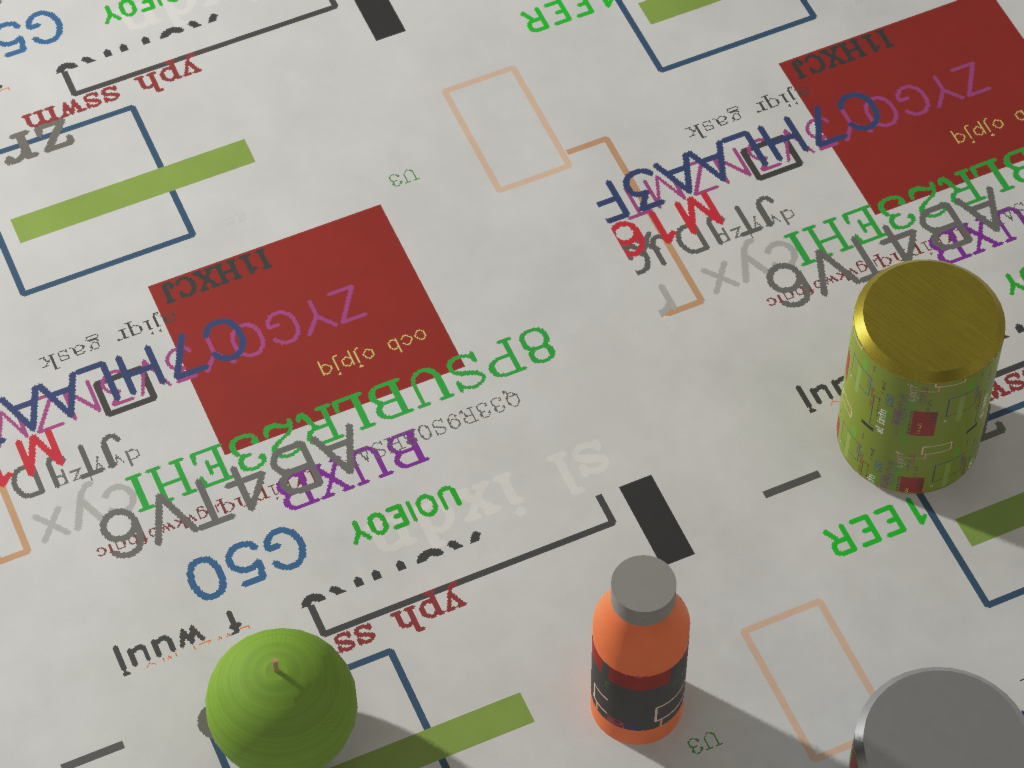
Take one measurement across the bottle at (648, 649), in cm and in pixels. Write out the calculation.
True size ≈ 4.4 cm
Edges: (592, 648), (687, 651)
Size in pixels = √((687 − 592)² + (651 − 648)²) = 95 px
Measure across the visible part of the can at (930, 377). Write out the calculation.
True size ≈ 7.2 cm
Edges: (846, 364), (992, 388)
Size in pixels = √((992 − 846)² + (388 − 364)²) = 148 px
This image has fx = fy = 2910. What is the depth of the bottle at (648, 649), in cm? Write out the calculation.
Depth = focal length × true size ÷ size in pixels = 2910 × 4.4 ÷ 95 = 134.8 cm
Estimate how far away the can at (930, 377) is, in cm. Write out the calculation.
Depth = focal length × true size ÷ size in pixels = 2910 × 7.2 ÷ 148 = 141.6 cm
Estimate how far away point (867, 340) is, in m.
1.417
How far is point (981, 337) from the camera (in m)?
1.415
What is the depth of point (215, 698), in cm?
137.4
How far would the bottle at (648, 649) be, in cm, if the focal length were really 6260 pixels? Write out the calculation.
Depth = focal length × true size ÷ size in pixels = 6260 × 4.4 ÷ 95 = 289.9 cm
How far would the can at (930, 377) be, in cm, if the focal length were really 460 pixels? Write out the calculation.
Depth = focal length × true size ÷ size in pixels = 460 × 7.2 ÷ 148 = 22.4 cm
